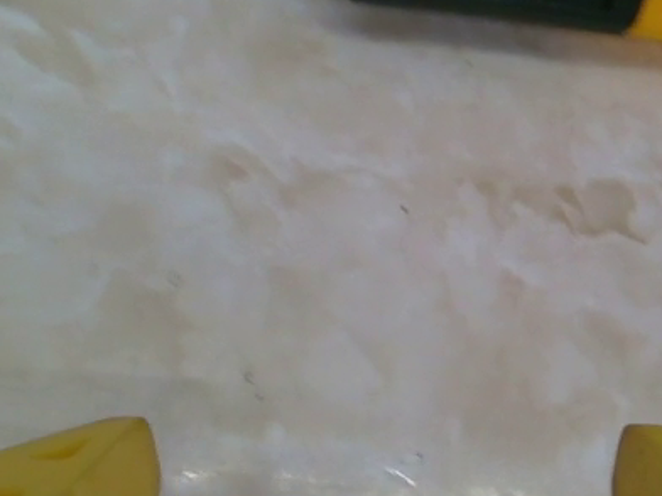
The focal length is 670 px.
Question: What distance is the point at (76, 280) from the camera at?
Answer: 0.197 meters

Question: From where this photo was taken, how far away is the point at (58, 211)?
Answer: 0.202 meters

Question: Identify whichever of the point at (416, 425) and the point at (338, 2) lies farther from the camera.
Answer: the point at (338, 2)

Question: Is the point at (341, 26) more distant from the camera than 0.2 meters?
Answer: yes

Question: How much distance lies between the point at (416, 425) and the point at (76, 280), point to point?
Answer: 0.112 meters

